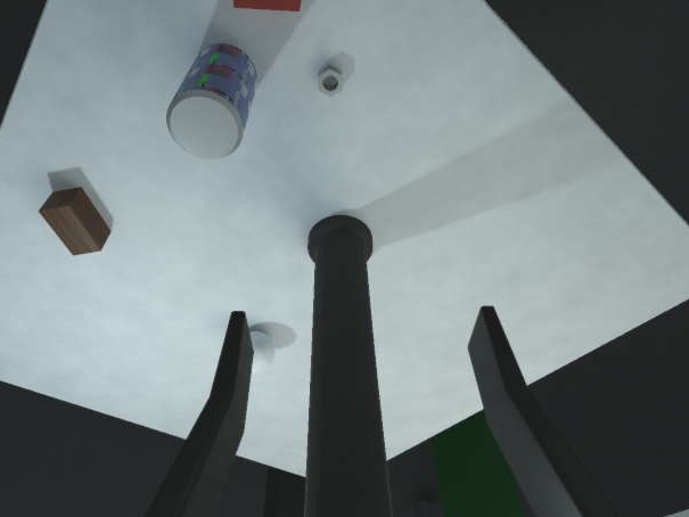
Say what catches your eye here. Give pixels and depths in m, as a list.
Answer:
- block (75, 221): 0.585 m
- ball (262, 351): 0.751 m
- can (213, 103): 0.404 m
- nut (334, 88): 0.513 m

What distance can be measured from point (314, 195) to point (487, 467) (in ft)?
6.752

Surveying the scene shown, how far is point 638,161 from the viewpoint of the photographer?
5.115 ft

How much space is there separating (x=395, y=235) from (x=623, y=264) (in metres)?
0.351

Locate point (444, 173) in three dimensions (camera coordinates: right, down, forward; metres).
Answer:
(0.125, -0.106, 0.597)

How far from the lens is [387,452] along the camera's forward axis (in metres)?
1.098

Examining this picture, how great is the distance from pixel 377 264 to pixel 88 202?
0.393m

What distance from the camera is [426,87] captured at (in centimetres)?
52.3

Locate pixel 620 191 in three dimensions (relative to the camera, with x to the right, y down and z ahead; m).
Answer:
(0.359, -0.087, 0.622)

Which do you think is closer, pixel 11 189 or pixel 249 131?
pixel 249 131

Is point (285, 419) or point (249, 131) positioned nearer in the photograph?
point (249, 131)

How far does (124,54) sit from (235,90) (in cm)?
15.6

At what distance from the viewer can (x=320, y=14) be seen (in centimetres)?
47.2

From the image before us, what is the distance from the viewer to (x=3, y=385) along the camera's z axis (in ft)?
7.646

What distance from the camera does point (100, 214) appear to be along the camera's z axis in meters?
0.628

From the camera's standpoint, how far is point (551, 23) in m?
1.271

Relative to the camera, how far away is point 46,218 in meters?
0.581

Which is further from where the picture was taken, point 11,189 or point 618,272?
point 618,272
